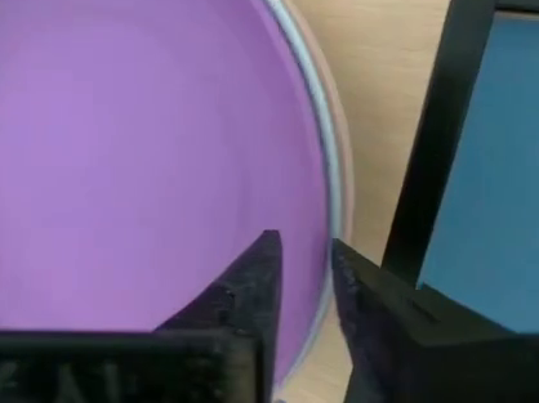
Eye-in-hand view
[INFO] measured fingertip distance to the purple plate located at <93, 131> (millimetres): 111
